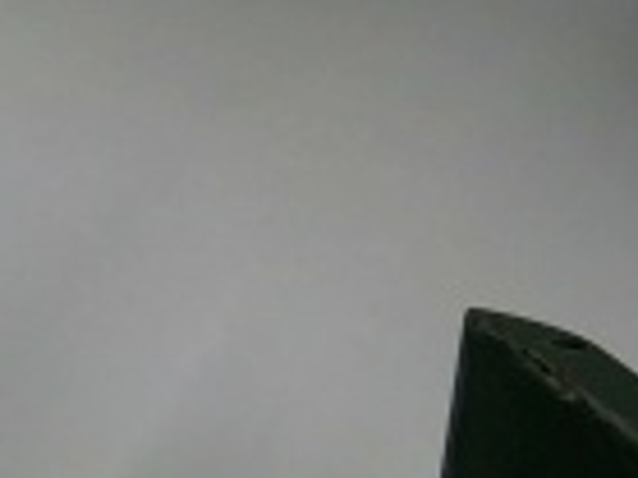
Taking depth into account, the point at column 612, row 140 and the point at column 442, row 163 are 50 millimeters apart.
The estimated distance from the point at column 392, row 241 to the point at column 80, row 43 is 98 millimeters.
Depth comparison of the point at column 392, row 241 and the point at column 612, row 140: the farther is the point at column 612, row 140.
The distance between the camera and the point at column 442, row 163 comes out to 268 millimeters.
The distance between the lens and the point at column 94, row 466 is 189 millimeters.
